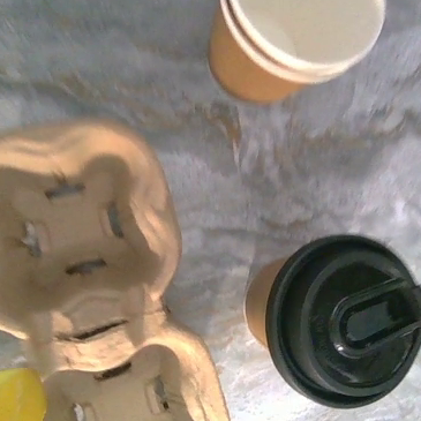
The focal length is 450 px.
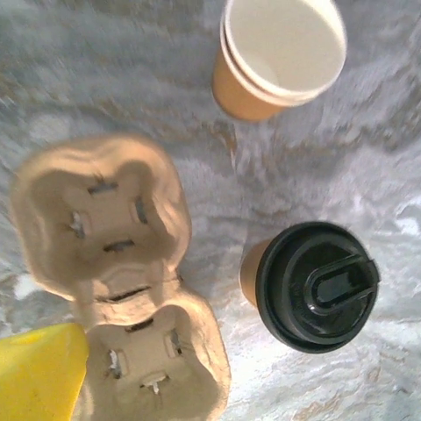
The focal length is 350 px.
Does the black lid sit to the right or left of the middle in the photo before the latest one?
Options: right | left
right
